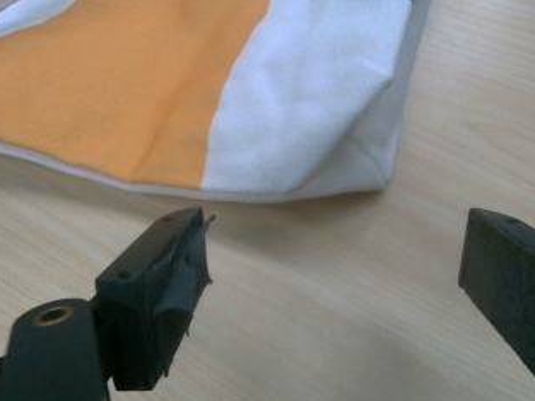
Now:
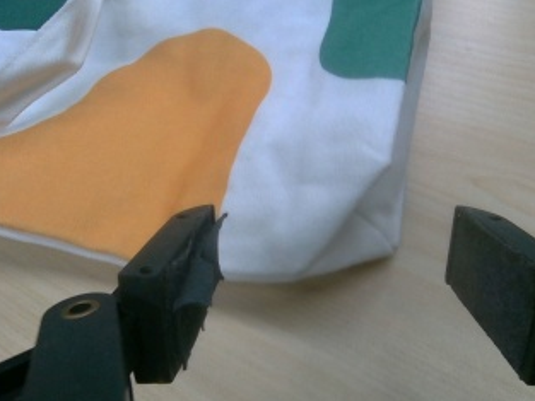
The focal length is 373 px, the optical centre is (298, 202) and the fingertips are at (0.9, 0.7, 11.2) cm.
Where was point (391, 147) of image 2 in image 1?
[394, 62]
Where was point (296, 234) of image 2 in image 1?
[289, 150]
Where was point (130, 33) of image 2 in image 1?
out of view
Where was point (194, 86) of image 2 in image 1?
[186, 8]
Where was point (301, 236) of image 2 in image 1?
[294, 152]
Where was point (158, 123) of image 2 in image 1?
[148, 43]
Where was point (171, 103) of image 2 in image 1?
[164, 23]
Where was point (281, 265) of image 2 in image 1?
[270, 182]
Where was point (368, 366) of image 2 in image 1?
[352, 293]
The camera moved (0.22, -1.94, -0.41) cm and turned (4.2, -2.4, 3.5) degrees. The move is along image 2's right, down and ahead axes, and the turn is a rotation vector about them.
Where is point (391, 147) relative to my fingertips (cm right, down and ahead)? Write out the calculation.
Match in image 1: (394, 62)
Lens distortion: small
Corrected for the turn = (394, 62) rotated by (-4.2, 2.4, -3.5) degrees = (400, 85)
Parallax in y = 85 − 147 = -62 px
Pixels from centre = 85 − 202 = -117 px
Depth = (focal length × move down − pixels from centre × move ahead) / parallax = (373 × (-1.94) − (-117) × (-0.41)) / (-62) = (-723.62 − 47.97) / (-62) = -771.59 / (-62) = 12.4 cm
Right of the camera = (x − centre x) × depth / focal length = (391 − 298) × 12.4 / 373 = 3.1 cm
Down from the camera = (y − centre y) × depth / focal length = (147 − 202) × 12.4 / 373 = -1.8 cm
From the fingertips = (right, down, depth) − fingertips = (3.1, -1.8, 12.4) − (0.9, 0.7, 11.2) = (2.2, -2.5, 1.2) cm
Between the fingers? no
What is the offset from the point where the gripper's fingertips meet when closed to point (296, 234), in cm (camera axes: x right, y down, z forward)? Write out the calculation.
Match in image 1: (289, 150)
Lens distortion: small
Corrected for the turn = (289, 150) rotated by (-4.2, 2.4, -3.5) degrees = (302, 178)
Parallax in y = 178 − 234 = -56 px
Pixels from centre = 178 − 202 = -24 px
Depth = (focal length × move down − pixels from centre × move ahead) / parallax = (373 × (-1.94) − (-24) × (-0.41)) / (-56) = (-723.62 − 9.84) / (-56) = -733.46 / (-56) = 13.1 cm
Right of the camera = (x − centre x) × depth / focal length = (296 − 298) × 13.1 / 373 = -0.1 cm
Down from the camera = (y − centre y) × depth / focal length = (234 − 202) × 13.1 / 373 = 1.1 cm
From the fingertips = (right, down, depth) − fingertips = (-0.1, 1.1, 13.1) − (0.9, 0.7, 11.2) = (-1.0, 0.4, 1.9) cm
Between the fingers? no
